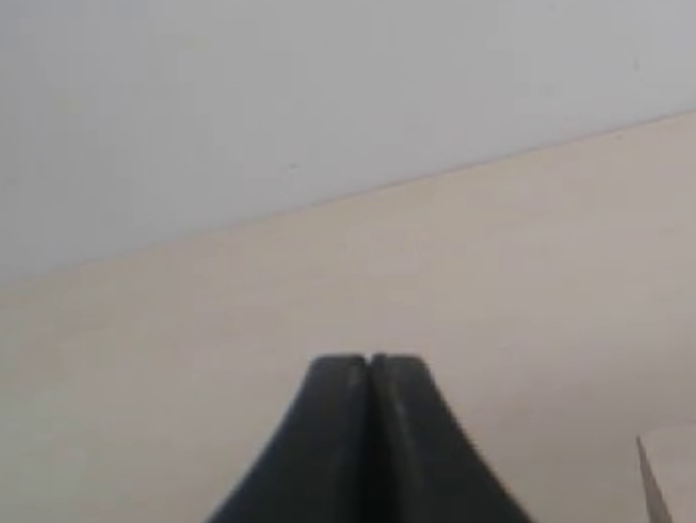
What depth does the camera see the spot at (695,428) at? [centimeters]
Approx. 30.4 cm.
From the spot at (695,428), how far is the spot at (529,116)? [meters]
Approx. 0.402 m.
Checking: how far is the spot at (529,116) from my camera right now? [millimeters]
Approx. 676 mm.
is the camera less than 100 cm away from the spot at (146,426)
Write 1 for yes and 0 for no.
1
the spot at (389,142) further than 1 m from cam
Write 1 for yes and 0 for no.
0
